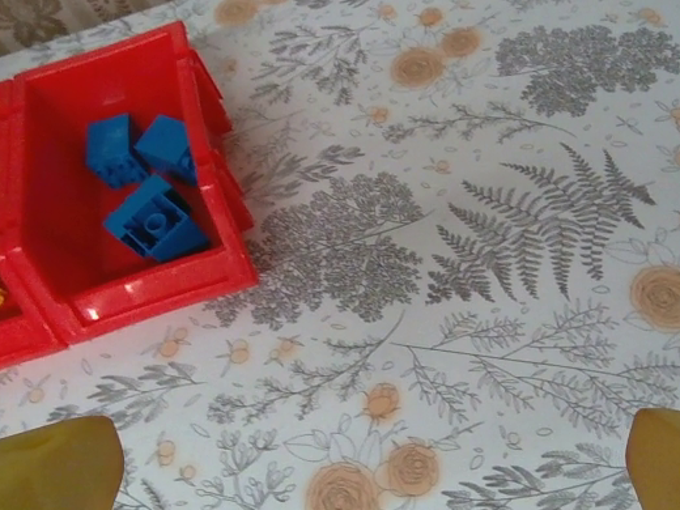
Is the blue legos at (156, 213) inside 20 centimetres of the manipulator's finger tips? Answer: no
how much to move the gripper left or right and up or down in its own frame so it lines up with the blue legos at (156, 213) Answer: left 13.1 centimetres / down 4.4 centimetres
